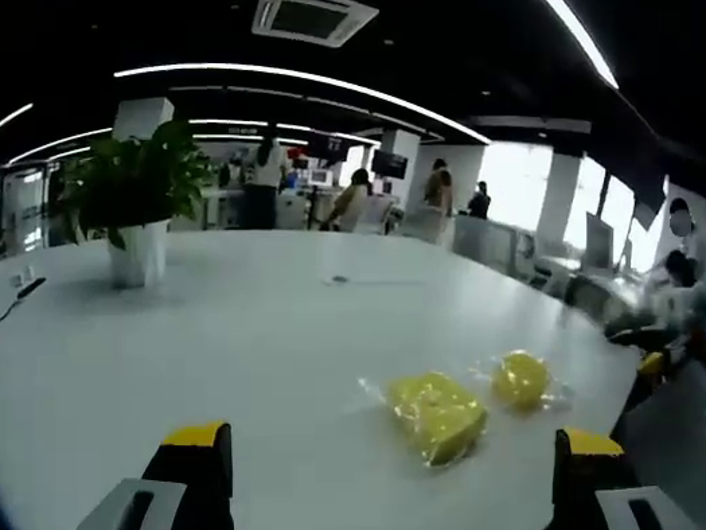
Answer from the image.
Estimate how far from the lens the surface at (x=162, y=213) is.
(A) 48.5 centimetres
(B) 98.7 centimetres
A
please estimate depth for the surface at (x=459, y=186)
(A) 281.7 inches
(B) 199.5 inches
B
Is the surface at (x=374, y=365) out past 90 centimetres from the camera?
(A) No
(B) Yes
A
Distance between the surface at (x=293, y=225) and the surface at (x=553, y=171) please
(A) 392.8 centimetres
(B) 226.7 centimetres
A
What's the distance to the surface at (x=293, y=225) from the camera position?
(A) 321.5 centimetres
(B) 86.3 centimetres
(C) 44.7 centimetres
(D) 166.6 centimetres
A
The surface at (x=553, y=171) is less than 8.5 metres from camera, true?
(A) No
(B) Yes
B
